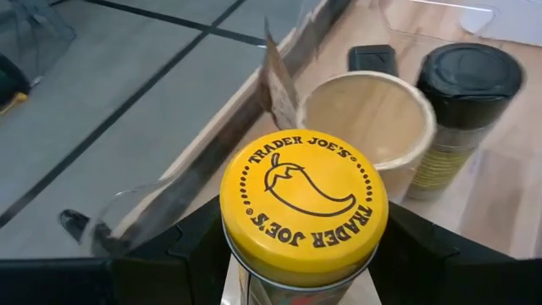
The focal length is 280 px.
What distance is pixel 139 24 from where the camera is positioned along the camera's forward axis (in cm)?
226.8

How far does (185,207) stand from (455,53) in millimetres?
223

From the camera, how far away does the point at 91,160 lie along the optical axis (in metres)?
1.527

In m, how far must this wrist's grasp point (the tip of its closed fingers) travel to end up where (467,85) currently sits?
0.098

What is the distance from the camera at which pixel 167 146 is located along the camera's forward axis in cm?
147.6

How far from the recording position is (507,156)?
8.57 inches

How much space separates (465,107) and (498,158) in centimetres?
13.2

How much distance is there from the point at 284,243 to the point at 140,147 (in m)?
1.621

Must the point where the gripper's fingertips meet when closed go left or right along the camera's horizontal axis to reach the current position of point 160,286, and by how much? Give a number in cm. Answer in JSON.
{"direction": "left", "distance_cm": 3.0}

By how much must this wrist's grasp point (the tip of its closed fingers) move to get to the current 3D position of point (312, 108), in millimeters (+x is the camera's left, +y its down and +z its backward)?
(-7, -39, -10)

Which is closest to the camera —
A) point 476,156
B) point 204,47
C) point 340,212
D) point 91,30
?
point 340,212

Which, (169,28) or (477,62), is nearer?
(477,62)

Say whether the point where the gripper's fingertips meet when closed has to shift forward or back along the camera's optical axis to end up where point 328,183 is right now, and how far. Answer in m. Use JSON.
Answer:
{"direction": "back", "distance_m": 0.033}

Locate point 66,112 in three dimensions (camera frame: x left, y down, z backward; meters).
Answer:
(1.368, -0.285, -1.800)

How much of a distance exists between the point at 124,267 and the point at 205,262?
3.4 centimetres

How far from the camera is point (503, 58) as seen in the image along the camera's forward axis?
0.439 feet

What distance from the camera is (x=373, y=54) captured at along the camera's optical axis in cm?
18.3

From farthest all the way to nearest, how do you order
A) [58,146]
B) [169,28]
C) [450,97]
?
[169,28] > [58,146] > [450,97]

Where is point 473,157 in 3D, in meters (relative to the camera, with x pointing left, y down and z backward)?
(-0.165, 0.002, -0.223)

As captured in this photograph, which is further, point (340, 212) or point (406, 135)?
point (406, 135)

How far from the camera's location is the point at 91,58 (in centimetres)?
209.8

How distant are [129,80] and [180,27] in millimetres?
612

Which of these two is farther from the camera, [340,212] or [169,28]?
[169,28]

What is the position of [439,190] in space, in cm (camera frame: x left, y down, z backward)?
(-11.9, 2.5, -19.5)

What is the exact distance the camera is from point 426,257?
6.4 centimetres

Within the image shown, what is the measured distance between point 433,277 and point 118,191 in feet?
5.109

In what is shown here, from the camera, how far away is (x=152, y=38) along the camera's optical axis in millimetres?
2108
